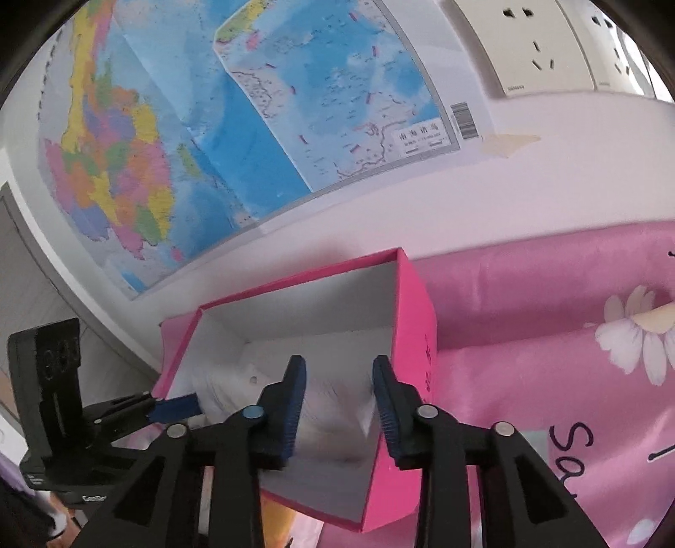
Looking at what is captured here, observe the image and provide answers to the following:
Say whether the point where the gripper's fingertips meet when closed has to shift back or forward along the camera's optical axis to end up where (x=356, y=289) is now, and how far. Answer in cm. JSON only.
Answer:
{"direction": "forward", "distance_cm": 9.3}

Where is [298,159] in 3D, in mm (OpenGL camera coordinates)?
(-35, 118, -200)

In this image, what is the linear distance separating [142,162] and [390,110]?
0.995ft

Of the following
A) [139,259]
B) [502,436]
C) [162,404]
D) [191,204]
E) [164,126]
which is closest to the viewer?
[502,436]

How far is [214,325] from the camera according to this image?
1.106 feet

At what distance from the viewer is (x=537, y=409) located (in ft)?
0.457

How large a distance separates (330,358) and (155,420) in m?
0.188

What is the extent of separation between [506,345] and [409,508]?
150 mm

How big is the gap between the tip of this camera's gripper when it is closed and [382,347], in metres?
0.127

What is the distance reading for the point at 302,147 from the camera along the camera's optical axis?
0.190 metres

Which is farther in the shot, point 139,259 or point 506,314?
point 139,259

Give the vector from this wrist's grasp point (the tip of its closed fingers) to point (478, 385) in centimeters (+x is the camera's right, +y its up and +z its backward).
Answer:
(11.2, -3.6, -5.1)

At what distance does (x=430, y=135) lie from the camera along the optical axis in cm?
15.6

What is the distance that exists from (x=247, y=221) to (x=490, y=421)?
30.3 centimetres

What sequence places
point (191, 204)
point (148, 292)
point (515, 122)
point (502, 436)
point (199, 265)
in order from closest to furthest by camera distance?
point (502, 436), point (515, 122), point (191, 204), point (199, 265), point (148, 292)

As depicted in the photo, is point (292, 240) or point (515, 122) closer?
point (515, 122)

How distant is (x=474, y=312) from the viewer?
227 mm

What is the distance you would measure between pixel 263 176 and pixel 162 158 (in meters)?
0.144

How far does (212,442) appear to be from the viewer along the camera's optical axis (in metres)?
0.065

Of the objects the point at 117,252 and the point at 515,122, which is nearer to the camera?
the point at 515,122

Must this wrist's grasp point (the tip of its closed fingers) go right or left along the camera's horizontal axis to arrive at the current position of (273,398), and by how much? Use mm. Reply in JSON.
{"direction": "left", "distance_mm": 25}

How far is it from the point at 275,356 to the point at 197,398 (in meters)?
0.147

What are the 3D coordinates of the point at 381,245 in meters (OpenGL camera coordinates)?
(0.041, 0.050, -0.249)

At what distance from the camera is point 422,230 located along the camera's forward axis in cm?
22.2

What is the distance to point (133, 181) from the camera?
0.845 feet

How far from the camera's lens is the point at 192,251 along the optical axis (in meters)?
0.339

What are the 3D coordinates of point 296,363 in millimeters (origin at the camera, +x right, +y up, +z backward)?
(-19, -29, -110)
